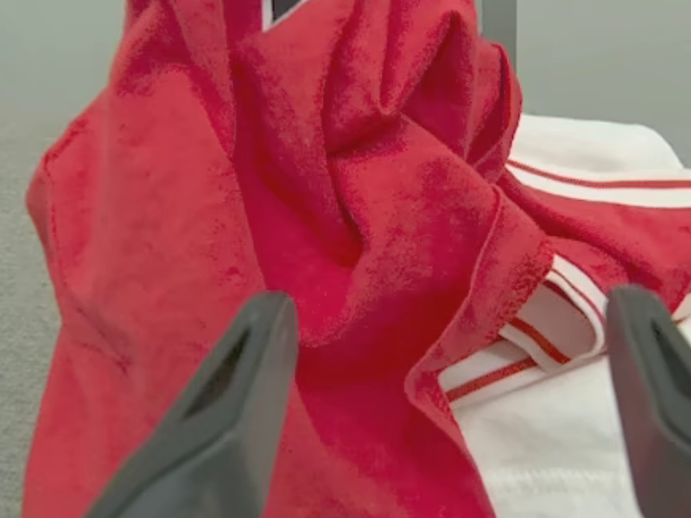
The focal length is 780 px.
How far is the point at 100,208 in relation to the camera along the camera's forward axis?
0.184 meters

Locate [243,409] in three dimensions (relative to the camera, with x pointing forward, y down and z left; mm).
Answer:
(87, 17, 11)

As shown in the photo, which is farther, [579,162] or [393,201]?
[579,162]

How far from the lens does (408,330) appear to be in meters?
0.182

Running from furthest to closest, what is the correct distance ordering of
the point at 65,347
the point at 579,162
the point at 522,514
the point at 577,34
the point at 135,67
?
the point at 577,34 > the point at 579,162 > the point at 65,347 > the point at 522,514 > the point at 135,67

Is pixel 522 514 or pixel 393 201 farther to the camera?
pixel 522 514

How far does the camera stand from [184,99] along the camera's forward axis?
0.175 m

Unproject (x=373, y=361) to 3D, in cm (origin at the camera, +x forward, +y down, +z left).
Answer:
(18.5, 2.4, -0.7)

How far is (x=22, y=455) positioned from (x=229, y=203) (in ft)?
0.457

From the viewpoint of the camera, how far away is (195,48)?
17.3 cm

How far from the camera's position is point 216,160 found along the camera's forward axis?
0.173 metres

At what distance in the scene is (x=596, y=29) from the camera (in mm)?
662

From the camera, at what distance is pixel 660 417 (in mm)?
83

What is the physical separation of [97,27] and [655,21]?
0.567m

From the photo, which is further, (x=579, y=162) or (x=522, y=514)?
(x=579, y=162)

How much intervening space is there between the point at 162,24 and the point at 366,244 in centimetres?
6.5

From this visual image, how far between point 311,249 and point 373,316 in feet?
0.071

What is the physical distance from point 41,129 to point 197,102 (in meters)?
0.341

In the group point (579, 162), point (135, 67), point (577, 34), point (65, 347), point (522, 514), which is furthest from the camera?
point (577, 34)

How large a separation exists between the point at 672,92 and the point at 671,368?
653 millimetres

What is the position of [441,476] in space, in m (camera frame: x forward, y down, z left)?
(0.193, 0.054, -0.024)

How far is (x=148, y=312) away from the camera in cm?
17.5

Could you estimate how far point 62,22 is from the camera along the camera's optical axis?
2.826 ft
